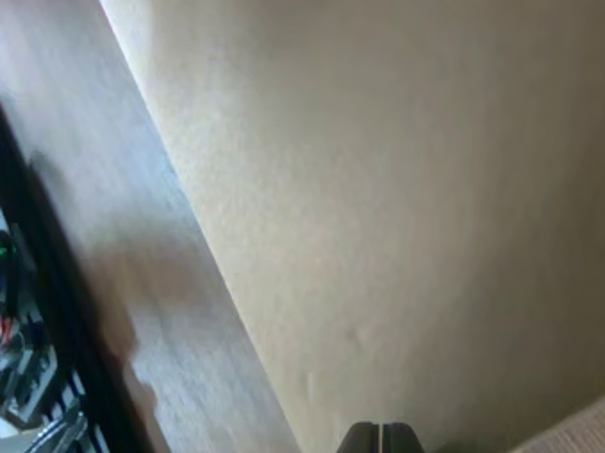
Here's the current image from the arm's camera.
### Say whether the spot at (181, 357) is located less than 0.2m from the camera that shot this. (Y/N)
N.

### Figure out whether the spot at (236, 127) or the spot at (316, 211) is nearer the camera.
The spot at (316, 211).

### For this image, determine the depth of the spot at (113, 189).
0.396m.

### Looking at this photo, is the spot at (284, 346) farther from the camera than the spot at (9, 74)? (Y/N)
N.

